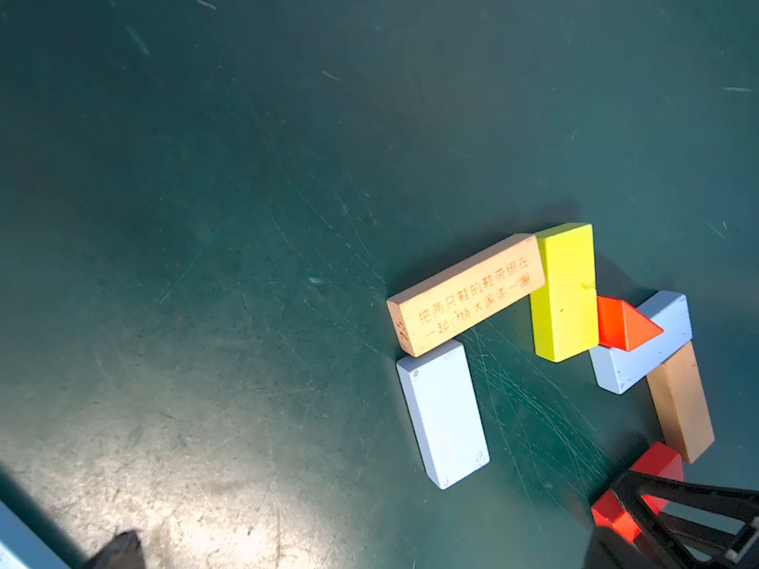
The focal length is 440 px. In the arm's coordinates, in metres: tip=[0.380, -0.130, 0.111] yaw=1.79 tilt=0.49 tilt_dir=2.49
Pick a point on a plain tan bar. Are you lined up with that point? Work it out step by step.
Plain tan bar: at (681, 402)
Going straight down, the gripper lands at: (281, 359)
Gap right in the image ≈ 0.227 m
Gap up in the image ≈ -0.051 m
Image right, in the arm's axes = (cos(yaw), sin(yaw)) = (cos(1.79), sin(1.79)) = (-0.217, 0.976)
Image up, in the arm's axes = (-sin(yaw), cos(yaw)) = (-0.976, -0.217)
Move = gap right × image right + gap up × image up = 0.227 × (-0.217, 0.976) + (-0.051) × (-0.976, -0.217) = (0.001, 0.233) m
New position = tip + move = (0.380, -0.130) + (0.001, 0.233) = (0.381, 0.103) m
Distance to move = √(0.001² + 0.233²) = 0.233 m
Lined up (within 0.02 m)? 0.233 ≥ 0.02, so no
